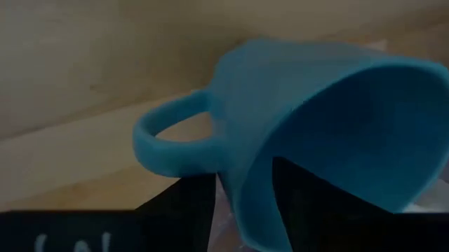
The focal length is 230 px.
* **the handle at <172, 158> lateral offset from jaws:** 3 centimetres left
* **measured depth of the handle at <172, 158>:** 8 centimetres
